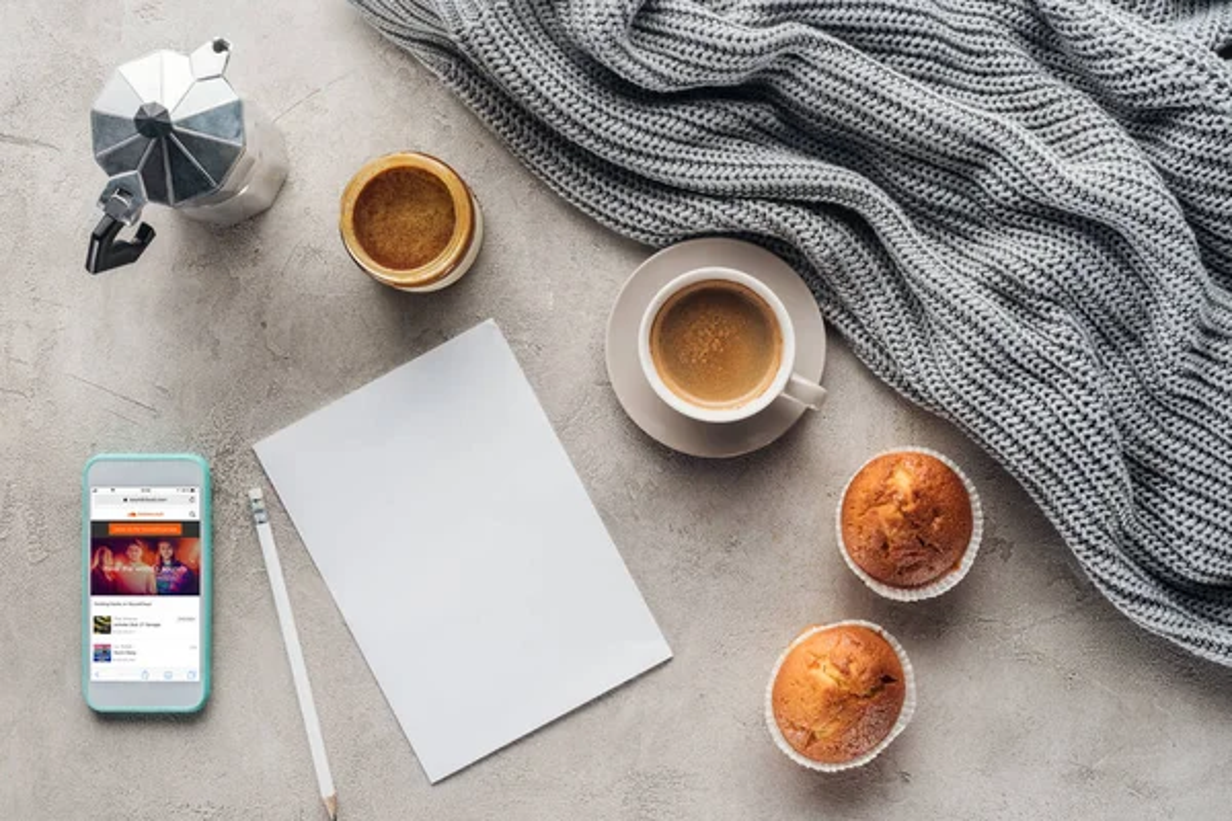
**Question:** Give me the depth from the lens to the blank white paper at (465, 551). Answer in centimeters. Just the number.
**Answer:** 91.6

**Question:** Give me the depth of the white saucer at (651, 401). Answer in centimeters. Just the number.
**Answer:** 90.1

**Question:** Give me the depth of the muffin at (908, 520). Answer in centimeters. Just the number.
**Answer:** 85.1

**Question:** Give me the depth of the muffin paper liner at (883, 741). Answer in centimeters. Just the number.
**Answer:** 87.7

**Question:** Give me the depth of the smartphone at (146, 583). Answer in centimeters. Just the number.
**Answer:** 91.6

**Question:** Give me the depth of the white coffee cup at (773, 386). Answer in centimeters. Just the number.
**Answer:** 86.3

